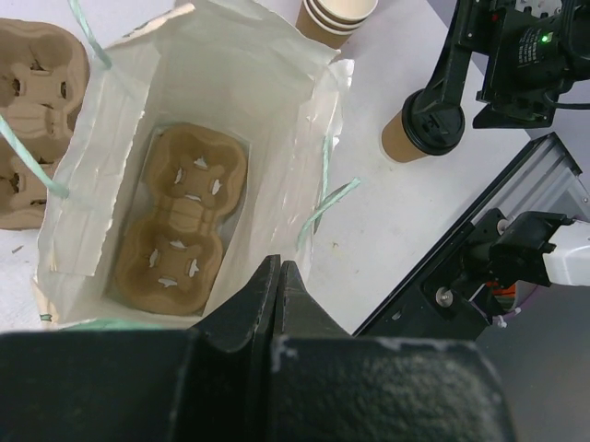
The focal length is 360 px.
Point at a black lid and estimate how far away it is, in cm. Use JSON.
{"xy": [435, 133], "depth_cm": 45.3}
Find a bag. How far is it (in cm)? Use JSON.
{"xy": [218, 64], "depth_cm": 29.6}
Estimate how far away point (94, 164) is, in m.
0.212
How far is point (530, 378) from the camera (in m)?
0.570
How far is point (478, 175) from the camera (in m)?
0.593
